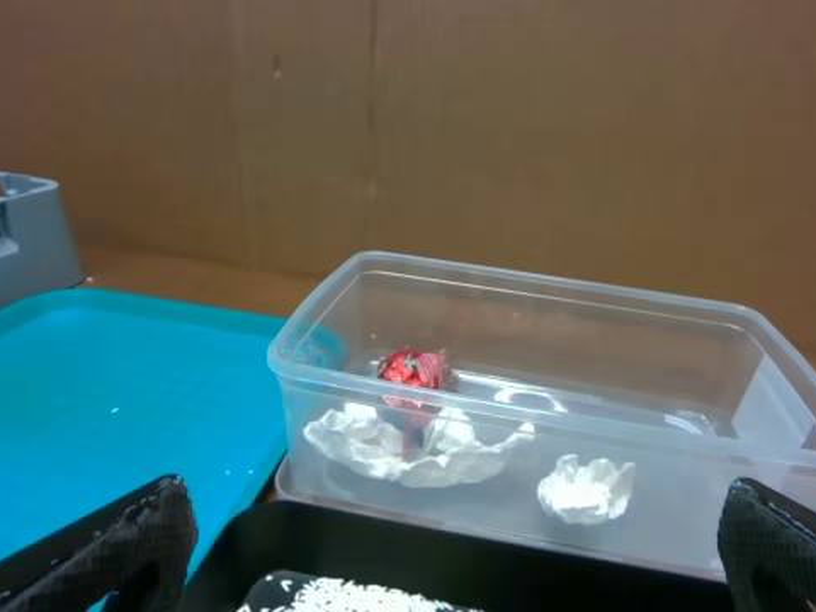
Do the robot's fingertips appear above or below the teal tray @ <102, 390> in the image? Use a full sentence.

In the image, the robot's fingertips are below the teal tray @ <102, 390>.

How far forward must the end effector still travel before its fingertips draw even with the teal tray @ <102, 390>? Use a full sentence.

Counting only the direction the gripper points, the teal tray @ <102, 390> is ahead of the jaw tips by 10.7 inches.

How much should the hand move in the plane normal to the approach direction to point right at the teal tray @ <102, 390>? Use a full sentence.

Move the gripper 10.5 inches to the left and 6.2 inches down.

